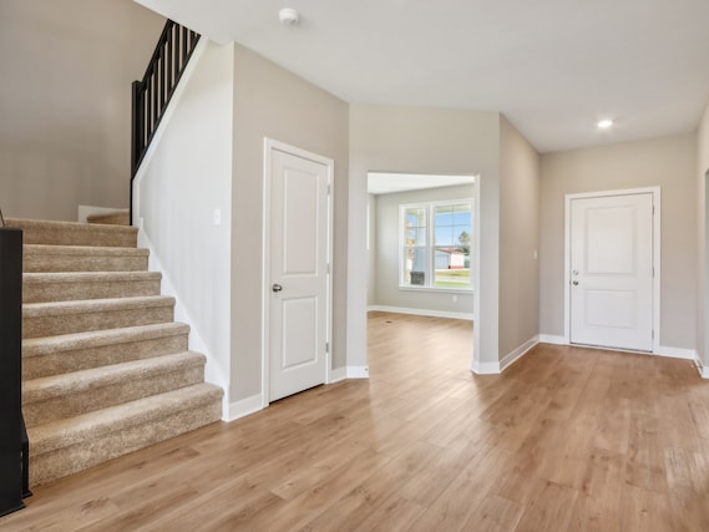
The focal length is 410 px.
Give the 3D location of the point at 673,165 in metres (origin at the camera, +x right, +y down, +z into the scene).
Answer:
(3.80, -1.21, 5.02)

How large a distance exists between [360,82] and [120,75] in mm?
3247

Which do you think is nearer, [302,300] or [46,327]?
[46,327]

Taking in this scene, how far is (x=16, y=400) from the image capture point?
1742mm

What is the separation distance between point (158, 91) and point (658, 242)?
586cm

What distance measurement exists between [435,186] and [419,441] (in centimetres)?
631

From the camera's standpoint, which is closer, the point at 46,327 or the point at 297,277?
the point at 46,327

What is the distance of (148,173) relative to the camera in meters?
3.59

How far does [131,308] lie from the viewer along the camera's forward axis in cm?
294

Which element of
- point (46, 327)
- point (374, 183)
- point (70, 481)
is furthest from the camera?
point (374, 183)

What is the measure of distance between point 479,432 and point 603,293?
368 cm

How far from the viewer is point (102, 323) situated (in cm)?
280

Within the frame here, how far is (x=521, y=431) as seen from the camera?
2.80m

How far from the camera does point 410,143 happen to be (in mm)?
4123

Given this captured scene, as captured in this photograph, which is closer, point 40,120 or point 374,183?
point 40,120

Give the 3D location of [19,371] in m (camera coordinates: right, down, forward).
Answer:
(-1.49, 0.47, 1.75)

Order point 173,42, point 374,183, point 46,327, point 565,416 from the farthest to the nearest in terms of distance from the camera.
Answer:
point 374,183, point 173,42, point 565,416, point 46,327

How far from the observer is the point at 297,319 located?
342 centimetres

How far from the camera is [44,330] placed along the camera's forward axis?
252 centimetres

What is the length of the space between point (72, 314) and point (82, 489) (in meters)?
1.16

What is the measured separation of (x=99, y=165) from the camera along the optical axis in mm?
4617

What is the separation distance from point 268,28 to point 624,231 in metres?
4.91

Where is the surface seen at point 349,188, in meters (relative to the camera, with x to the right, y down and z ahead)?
(-0.05, -0.76, 3.99)
